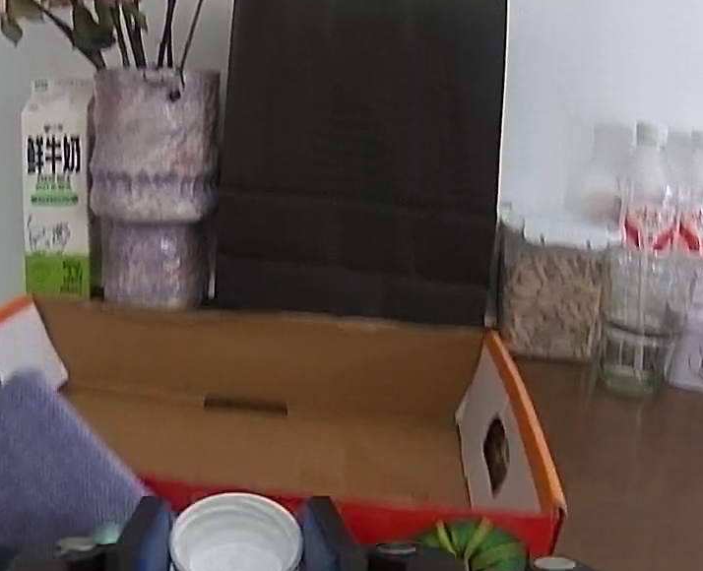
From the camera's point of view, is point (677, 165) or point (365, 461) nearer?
point (365, 461)

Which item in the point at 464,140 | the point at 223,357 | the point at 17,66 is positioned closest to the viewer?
the point at 223,357

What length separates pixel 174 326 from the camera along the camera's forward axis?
1.629 ft

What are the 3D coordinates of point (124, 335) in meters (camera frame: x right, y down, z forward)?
(-0.160, 0.034, 0.499)

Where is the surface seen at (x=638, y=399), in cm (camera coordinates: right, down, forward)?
(24.9, 9.2, 59.2)

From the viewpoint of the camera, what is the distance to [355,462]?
44.6cm

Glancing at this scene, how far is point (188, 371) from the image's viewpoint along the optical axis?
19.83 inches

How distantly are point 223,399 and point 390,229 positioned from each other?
0.778ft

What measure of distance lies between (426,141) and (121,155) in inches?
11.26

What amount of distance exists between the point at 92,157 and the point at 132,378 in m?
0.293

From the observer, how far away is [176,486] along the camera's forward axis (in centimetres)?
27.0

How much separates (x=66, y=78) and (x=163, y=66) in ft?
0.479

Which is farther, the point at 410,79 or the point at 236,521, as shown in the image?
the point at 410,79

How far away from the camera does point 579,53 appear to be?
2.305 feet

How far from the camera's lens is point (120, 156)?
26.32 inches

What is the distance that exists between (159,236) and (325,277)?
0.558 feet

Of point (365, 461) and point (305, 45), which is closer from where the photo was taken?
point (365, 461)

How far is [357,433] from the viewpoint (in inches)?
18.96

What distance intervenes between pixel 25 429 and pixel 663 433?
462mm

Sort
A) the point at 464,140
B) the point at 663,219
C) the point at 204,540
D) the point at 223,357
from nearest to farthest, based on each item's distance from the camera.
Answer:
the point at 204,540, the point at 223,357, the point at 464,140, the point at 663,219

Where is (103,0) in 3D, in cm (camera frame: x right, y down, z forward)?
(-20.9, -25.6, 58.6)

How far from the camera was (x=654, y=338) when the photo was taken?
1.984 ft

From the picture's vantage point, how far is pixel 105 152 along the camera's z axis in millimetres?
676
